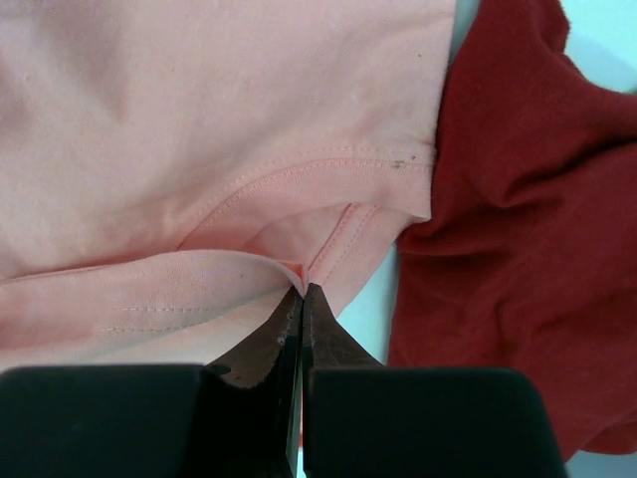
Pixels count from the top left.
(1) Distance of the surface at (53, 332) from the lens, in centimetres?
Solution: about 15.4 cm
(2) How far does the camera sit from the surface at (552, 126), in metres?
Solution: about 0.135 m
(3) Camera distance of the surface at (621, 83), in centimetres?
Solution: about 17.7 cm
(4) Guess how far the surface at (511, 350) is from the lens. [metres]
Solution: about 0.203 m
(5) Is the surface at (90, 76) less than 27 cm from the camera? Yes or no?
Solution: yes
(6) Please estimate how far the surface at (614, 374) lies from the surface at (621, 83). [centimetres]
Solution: about 14.4 cm
